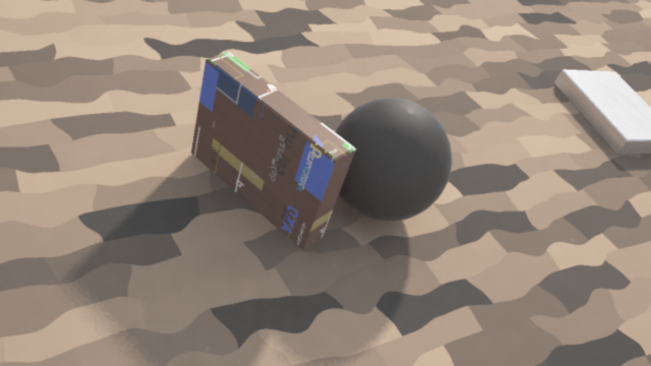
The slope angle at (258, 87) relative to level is 0 deg.
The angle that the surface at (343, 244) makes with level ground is 0 deg.
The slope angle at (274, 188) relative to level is 90 deg.
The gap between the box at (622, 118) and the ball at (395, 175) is 0.161 m.
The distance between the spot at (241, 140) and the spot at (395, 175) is 0.068 m.
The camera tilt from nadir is 49 deg.
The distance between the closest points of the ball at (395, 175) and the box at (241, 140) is 0.011 m.
